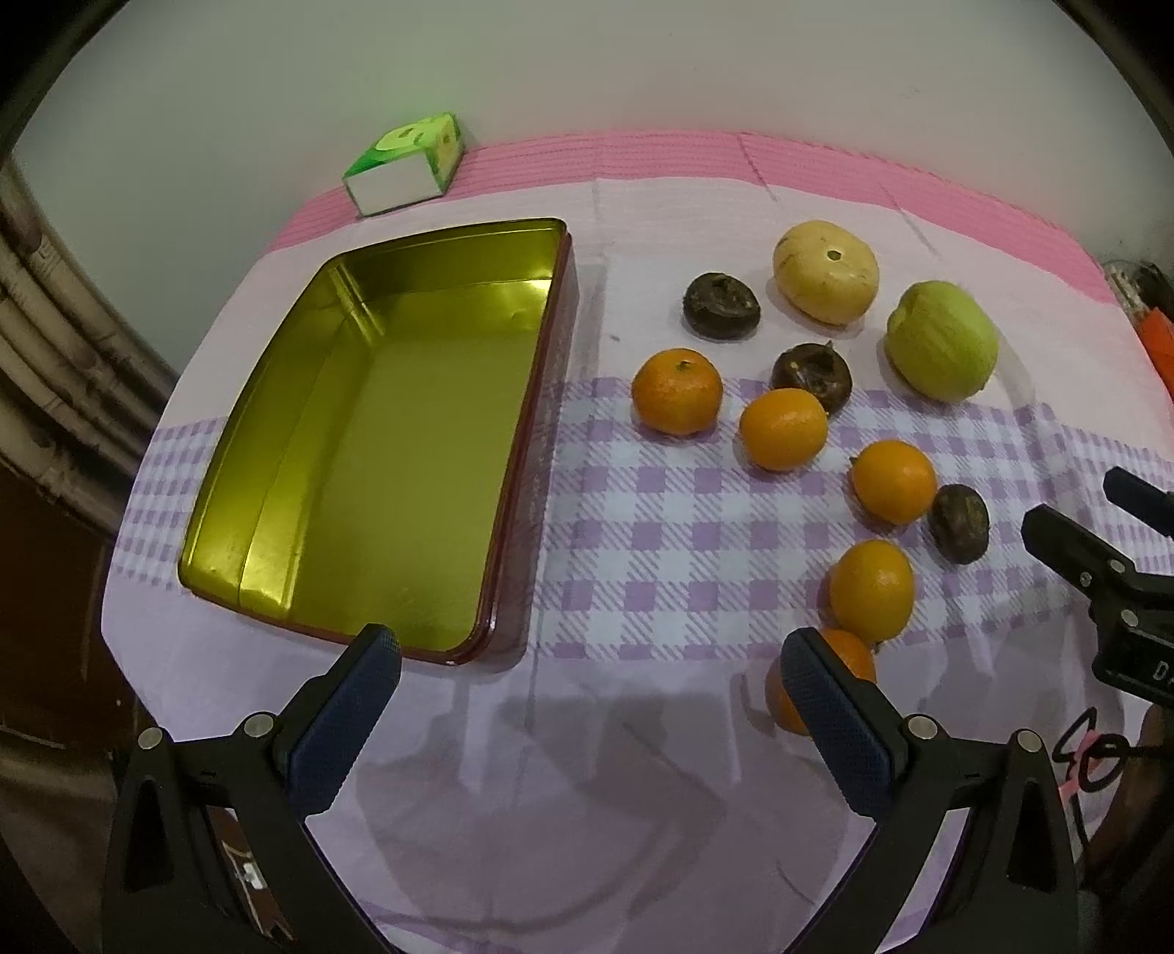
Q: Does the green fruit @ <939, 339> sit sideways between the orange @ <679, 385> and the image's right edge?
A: yes
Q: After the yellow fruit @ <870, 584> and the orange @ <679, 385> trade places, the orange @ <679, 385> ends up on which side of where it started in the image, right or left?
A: right
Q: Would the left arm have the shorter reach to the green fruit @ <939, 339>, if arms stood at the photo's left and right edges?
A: no
